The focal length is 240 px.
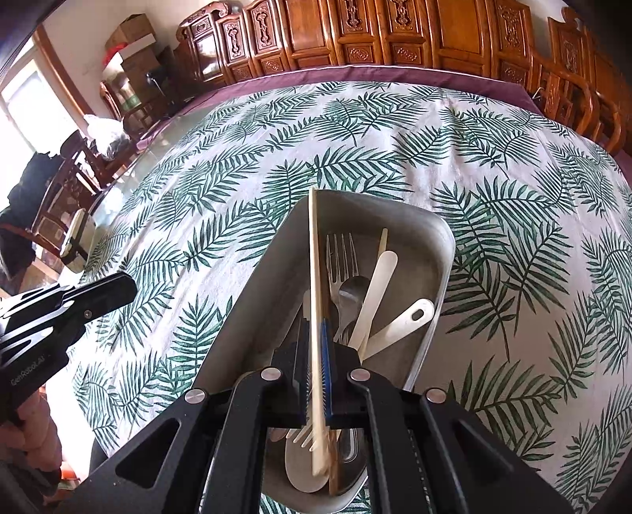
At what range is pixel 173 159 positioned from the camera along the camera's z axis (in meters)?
0.437

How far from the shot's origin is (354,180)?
253 mm

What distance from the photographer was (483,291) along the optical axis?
0.538ft

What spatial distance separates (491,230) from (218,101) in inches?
49.70

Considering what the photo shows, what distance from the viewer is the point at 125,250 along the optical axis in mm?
319

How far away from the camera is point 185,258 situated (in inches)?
10.33

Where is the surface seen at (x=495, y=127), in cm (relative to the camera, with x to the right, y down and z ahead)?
(28.6, -21.9, 25.5)

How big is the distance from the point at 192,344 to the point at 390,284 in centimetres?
18.9

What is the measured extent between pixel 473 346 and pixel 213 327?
222 mm

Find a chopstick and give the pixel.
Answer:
(314, 301)

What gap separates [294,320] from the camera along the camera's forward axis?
18.8cm

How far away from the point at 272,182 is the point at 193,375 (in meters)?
0.235

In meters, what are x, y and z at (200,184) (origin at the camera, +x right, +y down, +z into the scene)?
(-0.180, -0.129, 0.339)

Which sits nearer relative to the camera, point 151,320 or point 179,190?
point 151,320

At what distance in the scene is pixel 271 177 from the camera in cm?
29.0

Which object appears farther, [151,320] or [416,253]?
[151,320]

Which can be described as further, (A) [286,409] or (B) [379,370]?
(B) [379,370]

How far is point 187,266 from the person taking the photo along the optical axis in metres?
0.257

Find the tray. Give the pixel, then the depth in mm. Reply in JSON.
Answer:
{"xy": [442, 253], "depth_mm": 153}
